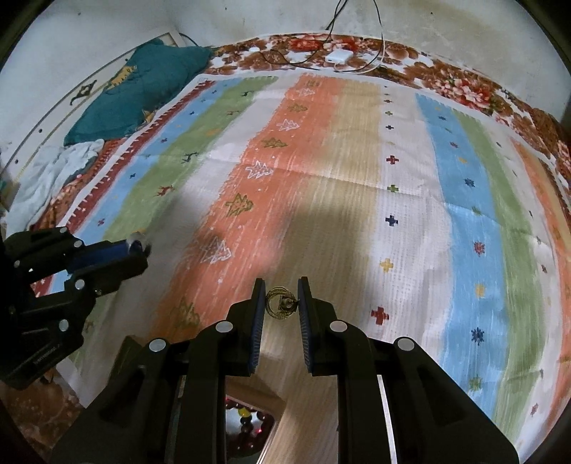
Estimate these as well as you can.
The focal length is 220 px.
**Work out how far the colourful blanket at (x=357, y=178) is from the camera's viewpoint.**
About 11.1 in.

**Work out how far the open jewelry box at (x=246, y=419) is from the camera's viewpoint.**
About 5.7 in.

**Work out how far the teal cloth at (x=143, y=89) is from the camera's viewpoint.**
About 18.6 in.

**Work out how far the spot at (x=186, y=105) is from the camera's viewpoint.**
About 19.6 in.

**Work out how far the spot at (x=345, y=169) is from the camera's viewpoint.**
About 11.6 in.

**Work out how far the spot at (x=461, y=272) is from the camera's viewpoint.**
About 7.7 in.

